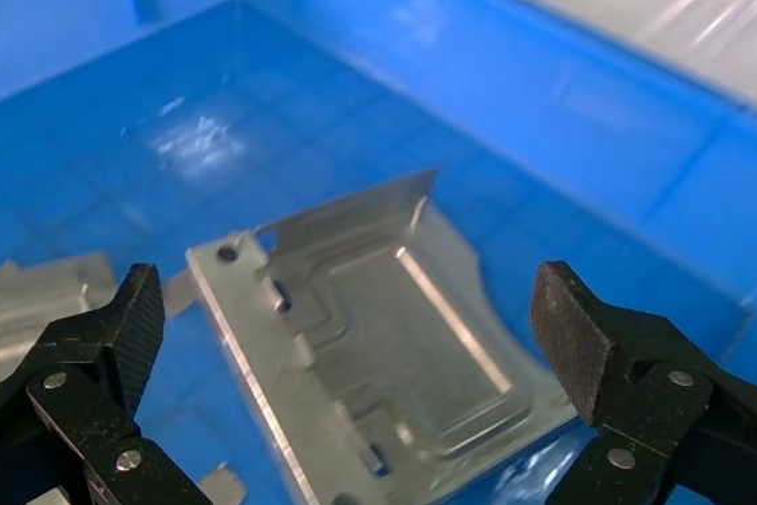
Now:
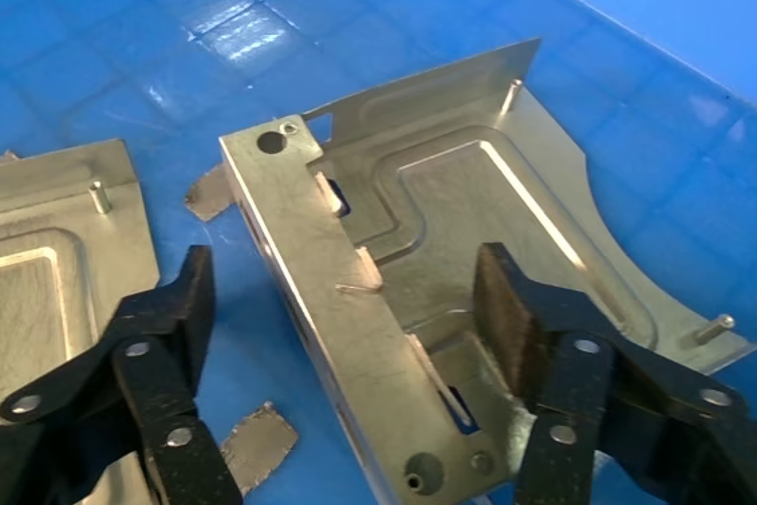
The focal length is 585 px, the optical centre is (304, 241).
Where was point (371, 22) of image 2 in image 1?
[309, 153]
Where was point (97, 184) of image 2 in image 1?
[82, 287]
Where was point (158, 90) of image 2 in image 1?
[135, 211]
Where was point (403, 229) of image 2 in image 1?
[334, 320]
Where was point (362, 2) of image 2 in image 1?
[302, 136]
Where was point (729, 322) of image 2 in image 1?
hidden
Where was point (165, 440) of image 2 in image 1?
on the gripper
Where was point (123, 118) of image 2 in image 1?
[106, 233]
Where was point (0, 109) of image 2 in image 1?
[3, 226]
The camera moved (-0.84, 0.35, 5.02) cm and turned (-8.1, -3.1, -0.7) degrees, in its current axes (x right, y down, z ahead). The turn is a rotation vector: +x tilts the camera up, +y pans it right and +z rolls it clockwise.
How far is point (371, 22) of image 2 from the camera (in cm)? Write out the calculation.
In image 1: (309, 153)
Lens distortion: small
With the camera's turn undone = (309, 153) rotated by (8.1, 3.1, 0.7) degrees = (343, 66)
Disparity in y = 66 - 22 = 44 px
Pixels from centre = 66 - 241 = -175 px
Depth = (focal length × move down - pixels from centre × move ahead) / disparity = (585 × 0.35 - (-175) × 5.02) / 44 = (204.75 - (-878.5)) / 44 = 1083.25 / 44 = 24.6 cm
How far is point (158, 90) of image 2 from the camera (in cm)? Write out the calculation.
In image 1: (135, 211)
Lens distortion: small
With the camera's turn undone = (135, 211) rotated by (8.1, 3.1, 0.7) degrees = (167, 126)
Disparity in y = 126 - 90 = 36 px
Pixels from centre = 126 - 241 = -115 px
Depth = (focal length × move down - pixels from centre × move ahead) / disparity = (585 × 0.35 - (-115) × 5.02) / 36 = (204.75 - (-577.3)) / 36 = 782.05 / 36 = 21.7 cm
